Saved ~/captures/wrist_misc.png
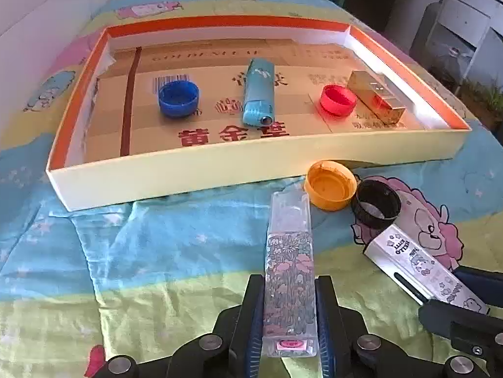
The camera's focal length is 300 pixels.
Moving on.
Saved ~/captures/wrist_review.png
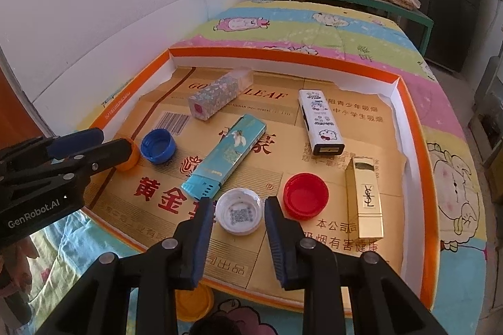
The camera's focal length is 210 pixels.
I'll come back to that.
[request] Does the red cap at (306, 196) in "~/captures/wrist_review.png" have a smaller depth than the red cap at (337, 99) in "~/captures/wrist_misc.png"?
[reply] yes
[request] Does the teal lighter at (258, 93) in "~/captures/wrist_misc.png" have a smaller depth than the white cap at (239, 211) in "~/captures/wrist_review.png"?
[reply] no
